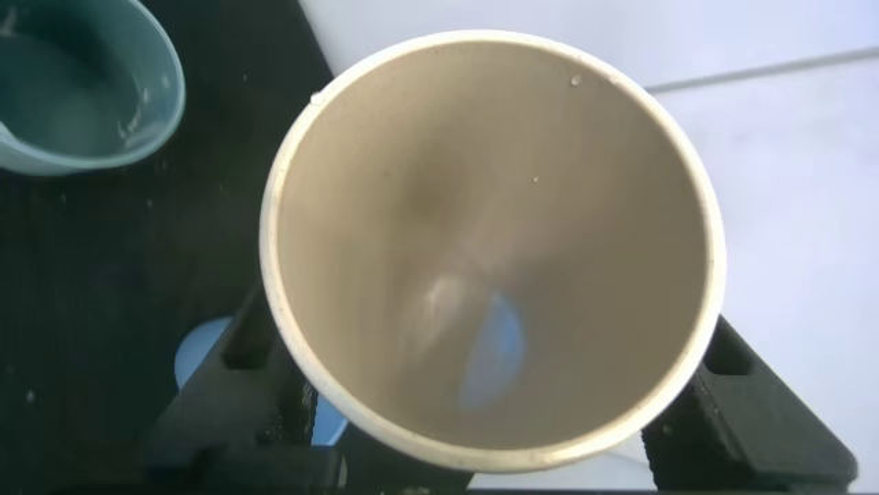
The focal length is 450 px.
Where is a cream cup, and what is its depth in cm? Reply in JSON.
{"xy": [496, 235], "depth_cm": 13.1}
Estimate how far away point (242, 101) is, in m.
0.301
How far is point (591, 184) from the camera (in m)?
0.102
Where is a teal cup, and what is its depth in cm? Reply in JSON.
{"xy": [83, 83], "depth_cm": 22.1}
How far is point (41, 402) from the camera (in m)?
0.229
